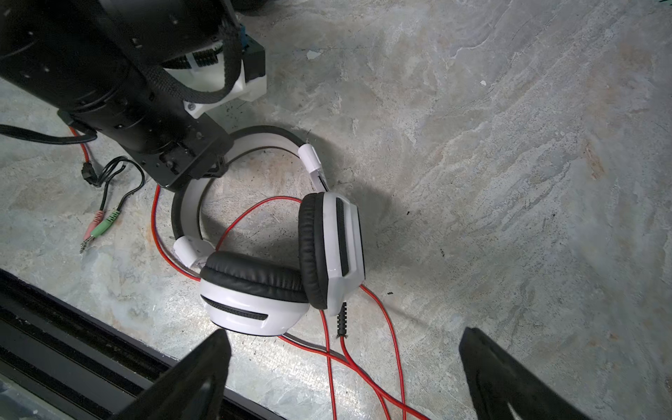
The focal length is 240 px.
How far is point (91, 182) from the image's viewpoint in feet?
0.938

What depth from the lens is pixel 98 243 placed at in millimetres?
281

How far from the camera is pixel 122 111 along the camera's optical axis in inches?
6.14

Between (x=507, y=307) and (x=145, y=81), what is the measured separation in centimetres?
38.9

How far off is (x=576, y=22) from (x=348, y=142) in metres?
0.400

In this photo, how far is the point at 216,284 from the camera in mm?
188

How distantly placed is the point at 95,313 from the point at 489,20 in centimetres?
63.6

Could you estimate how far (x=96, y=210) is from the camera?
0.951 feet

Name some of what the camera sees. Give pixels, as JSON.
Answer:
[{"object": "red cable", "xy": [365, 376]}]

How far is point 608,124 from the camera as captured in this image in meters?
0.326

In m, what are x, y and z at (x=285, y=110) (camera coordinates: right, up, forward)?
(-0.082, 0.123, 0.322)

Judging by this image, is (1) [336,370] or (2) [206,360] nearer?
(2) [206,360]

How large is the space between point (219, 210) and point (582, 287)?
44.2 centimetres

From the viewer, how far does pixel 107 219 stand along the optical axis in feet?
0.920

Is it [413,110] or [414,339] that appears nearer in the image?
[414,339]

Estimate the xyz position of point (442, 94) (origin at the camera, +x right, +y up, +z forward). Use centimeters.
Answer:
(13.6, 14.7, 33.2)

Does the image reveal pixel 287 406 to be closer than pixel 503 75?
Yes

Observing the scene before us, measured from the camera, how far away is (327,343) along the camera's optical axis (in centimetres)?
25.9
